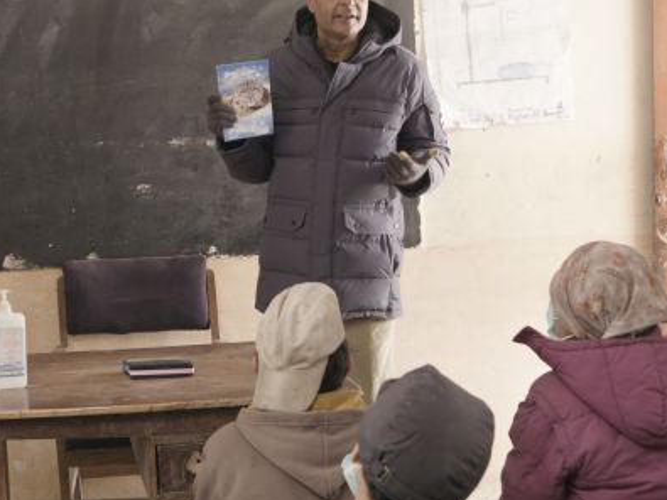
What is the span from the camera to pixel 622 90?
554 centimetres

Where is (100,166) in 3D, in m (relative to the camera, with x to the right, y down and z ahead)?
(-0.81, -0.29, 5.28)

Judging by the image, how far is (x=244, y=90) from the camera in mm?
4238

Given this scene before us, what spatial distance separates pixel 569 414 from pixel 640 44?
2.84 metres

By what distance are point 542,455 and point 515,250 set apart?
8.57 feet

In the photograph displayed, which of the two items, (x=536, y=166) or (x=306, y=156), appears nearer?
(x=306, y=156)

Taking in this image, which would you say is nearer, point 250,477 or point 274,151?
point 250,477

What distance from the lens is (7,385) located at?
397 centimetres

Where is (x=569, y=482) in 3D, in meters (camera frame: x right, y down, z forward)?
(0.46, 0.45, 2.97)

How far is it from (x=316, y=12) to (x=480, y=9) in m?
1.21

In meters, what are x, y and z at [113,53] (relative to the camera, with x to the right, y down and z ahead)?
(-0.76, -0.68, 5.26)

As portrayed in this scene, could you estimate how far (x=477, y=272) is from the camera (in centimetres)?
553

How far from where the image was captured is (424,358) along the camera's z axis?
551 cm

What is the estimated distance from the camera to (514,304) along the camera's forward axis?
5.57m

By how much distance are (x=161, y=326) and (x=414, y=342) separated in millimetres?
1003

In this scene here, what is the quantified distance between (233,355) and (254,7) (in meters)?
1.47

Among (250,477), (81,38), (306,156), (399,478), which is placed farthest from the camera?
(81,38)

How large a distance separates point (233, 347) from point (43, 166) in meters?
1.17

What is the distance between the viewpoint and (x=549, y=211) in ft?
18.2

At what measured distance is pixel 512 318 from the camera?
5.57m

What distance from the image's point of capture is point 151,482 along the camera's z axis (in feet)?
12.8

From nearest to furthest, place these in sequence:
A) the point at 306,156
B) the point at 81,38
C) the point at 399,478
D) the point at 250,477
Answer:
the point at 399,478 → the point at 250,477 → the point at 306,156 → the point at 81,38

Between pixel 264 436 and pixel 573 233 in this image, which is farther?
pixel 573 233
